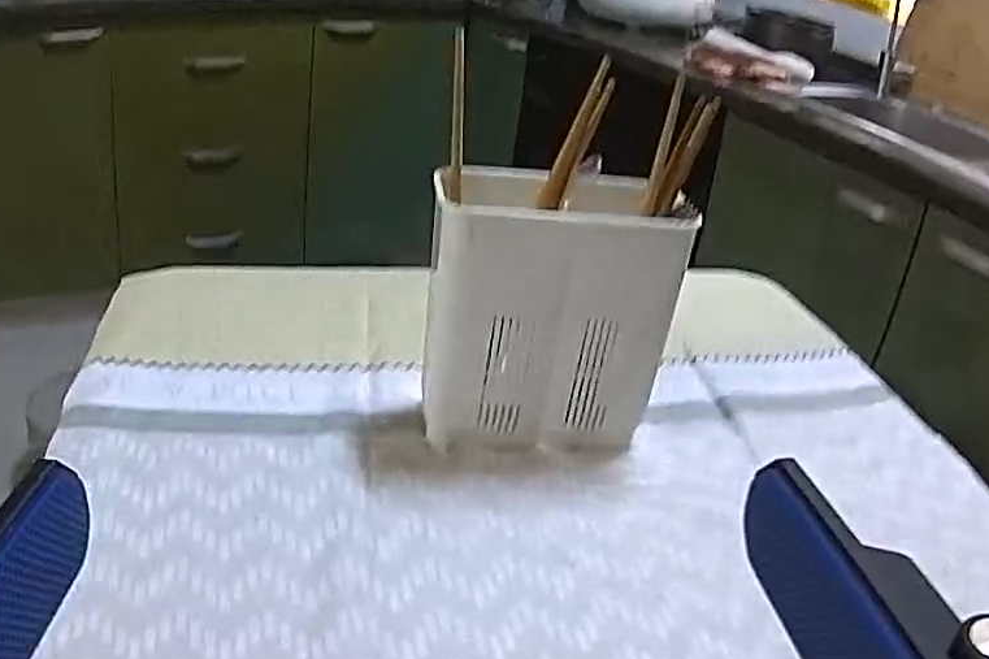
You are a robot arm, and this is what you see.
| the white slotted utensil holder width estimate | 14 centimeters. |
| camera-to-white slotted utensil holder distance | 43 centimeters. |
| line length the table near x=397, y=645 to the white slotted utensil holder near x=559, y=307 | 20 centimeters. |
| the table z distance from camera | 34 centimeters. |
